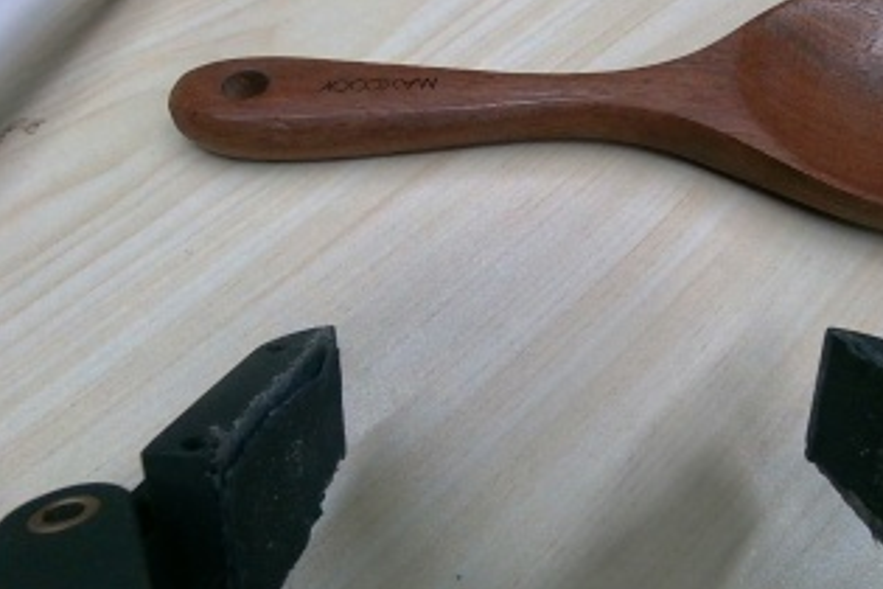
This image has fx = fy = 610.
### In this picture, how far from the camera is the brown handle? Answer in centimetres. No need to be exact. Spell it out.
thirteen centimetres

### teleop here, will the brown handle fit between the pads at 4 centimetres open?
yes

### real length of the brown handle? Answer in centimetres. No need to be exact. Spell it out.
ten centimetres

